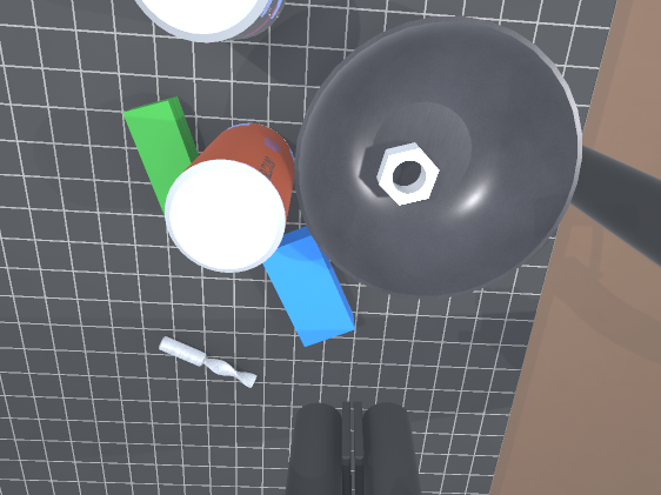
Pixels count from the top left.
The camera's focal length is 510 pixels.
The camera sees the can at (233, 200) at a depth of 273 millimetres.
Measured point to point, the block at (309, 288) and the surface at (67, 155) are 208 millimetres apart.
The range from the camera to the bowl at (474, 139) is 379 millimetres.
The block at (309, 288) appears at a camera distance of 404 millimetres.
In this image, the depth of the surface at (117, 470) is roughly 509 millimetres.
